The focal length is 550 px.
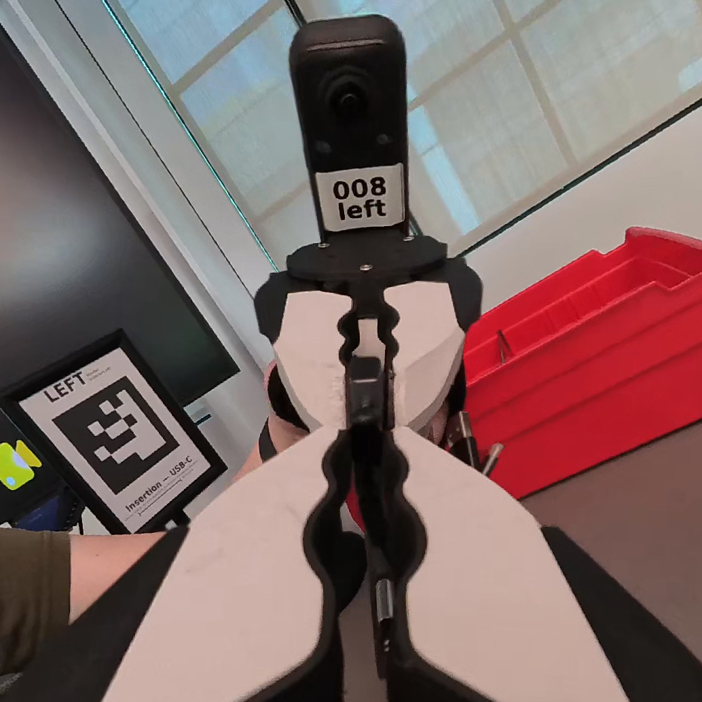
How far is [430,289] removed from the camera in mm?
225

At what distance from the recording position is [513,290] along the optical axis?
2832 mm

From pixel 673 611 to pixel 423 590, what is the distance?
0.720ft

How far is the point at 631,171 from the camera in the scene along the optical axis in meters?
2.68

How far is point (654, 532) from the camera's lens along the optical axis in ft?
0.92

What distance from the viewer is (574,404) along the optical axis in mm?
363

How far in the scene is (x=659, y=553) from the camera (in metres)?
0.26

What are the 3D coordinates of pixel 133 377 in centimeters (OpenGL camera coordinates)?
(-37.7, -6.0, -98.0)

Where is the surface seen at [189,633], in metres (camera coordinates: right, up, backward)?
(-0.022, -0.039, -0.070)

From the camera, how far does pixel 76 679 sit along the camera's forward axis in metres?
0.06

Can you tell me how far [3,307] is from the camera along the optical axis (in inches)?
62.84

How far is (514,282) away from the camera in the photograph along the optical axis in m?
2.82

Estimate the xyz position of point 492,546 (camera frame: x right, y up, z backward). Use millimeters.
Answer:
(24, -33, -85)
